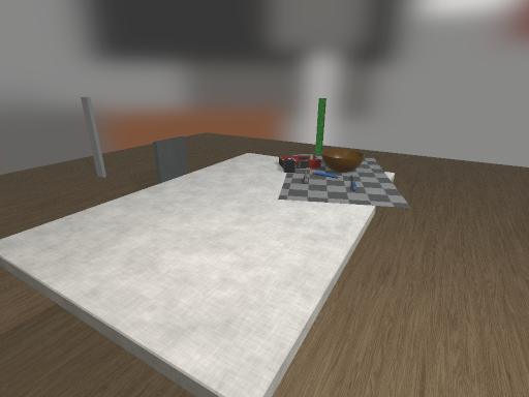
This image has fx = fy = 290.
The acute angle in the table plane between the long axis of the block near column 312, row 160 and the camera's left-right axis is 11 degrees.
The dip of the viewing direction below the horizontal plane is 22 degrees.
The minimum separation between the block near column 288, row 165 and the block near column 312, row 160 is 12 mm.
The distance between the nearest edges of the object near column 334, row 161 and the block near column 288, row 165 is 103 mm.
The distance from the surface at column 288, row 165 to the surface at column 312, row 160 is 114 mm.
